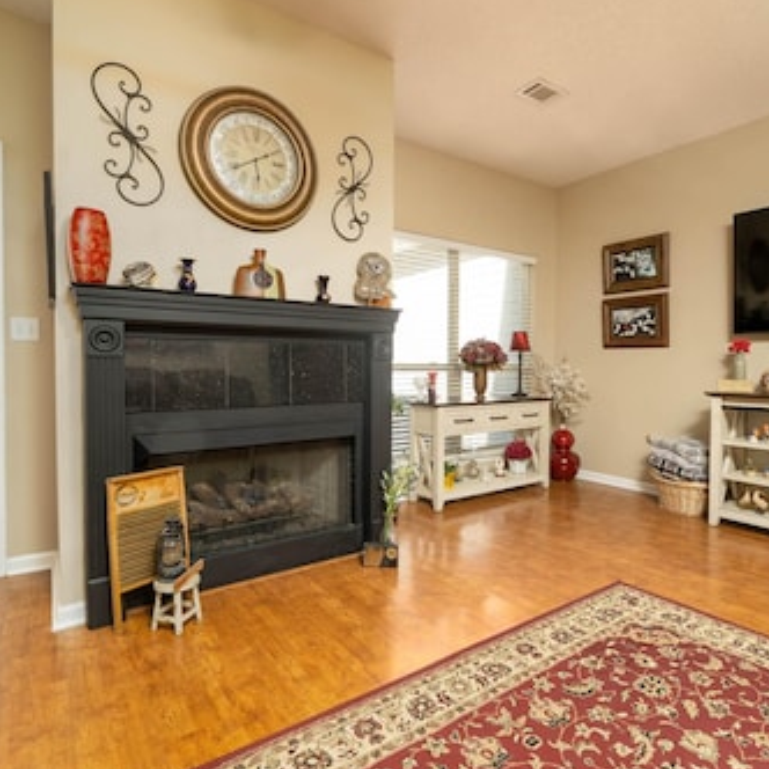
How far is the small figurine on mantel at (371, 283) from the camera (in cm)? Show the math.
Edge pixels: (373, 251), (373, 306)
Actual span ≈ 29.3 cm
Span in pixels = 306 − 251 = 55 px
Focal length ≈ 520 px
Depth = focal length × actual span / span in pixels = 520 × 29.3 / 55 = 277.0 cm
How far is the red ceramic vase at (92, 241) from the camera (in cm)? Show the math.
Edge pixels: (90, 207), (90, 285)
Actual span ≈ 29.5 cm
Span in pixels = 285 − 207 = 78 px
Depth = focal length × actual span / span in pixels = 520 × 29.5 / 78 = 196.7 cm
